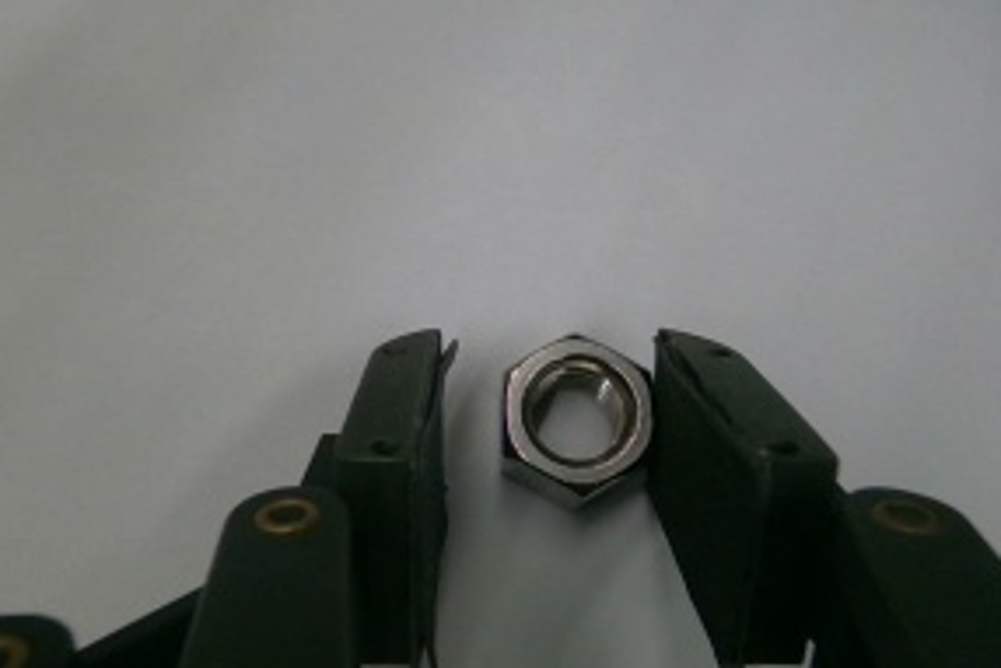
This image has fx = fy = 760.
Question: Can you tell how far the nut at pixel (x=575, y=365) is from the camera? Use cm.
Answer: 9.1

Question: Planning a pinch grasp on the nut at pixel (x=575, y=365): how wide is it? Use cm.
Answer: 1.7

